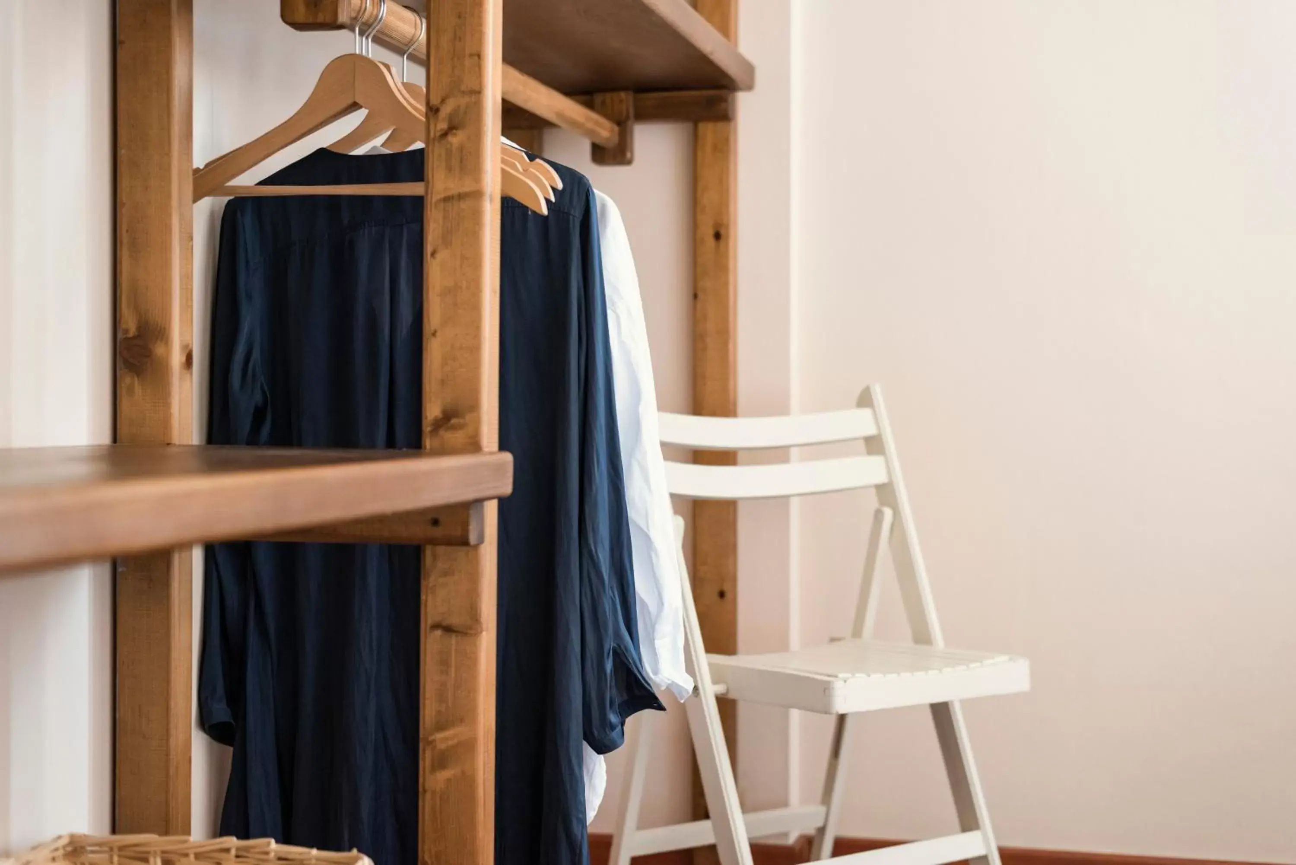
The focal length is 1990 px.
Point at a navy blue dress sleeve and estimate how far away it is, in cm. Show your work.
Position in the image: (604, 523)
Edge pixels: (589, 192), (616, 748)
Size in pixels = √((616 − 589)² + (748 − 192)²) = 557 px
Physical size ≈ 67.4 cm
Depth = focal length × physical size ÷ size in pixels = 1990 × 67.4 ÷ 557 = 240.8 cm
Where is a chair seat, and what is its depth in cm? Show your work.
Position in the image: (867, 676)
Edge pixels: (712, 678), (1028, 673)
Size in pixels = √((1028 − 712)² + (678 − 673)²) = 316 px
Physical size ≈ 45.0 cm
Depth = focal length × physical size ÷ size in pixels = 1990 × 45.0 ÷ 316 = 283.4 cm
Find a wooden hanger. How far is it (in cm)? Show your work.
Position in the image: (312, 114)
Edge pixels: (193, 184), (388, 75)
Size in pixels = √((388 − 193)² + (184 − 75)²) = 223 px
Physical size ≈ 25.3 cm
Depth = focal length × physical size ÷ size in pixels = 1990 × 25.3 ÷ 223 = 225.8 cm
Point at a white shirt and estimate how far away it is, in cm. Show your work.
Position in the image: (642, 485)
Edge pixels: (595, 812), (611, 200)
Size in pixels = √((611 − 595)² + (812 − 200)²) = 612 px
Physical size ≈ 76.1 cm
Depth = focal length × physical size ÷ size in pixels = 1990 × 76.1 ÷ 612 = 247.4 cm
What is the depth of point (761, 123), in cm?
344.4
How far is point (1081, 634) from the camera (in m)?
3.379
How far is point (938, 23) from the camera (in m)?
3.419
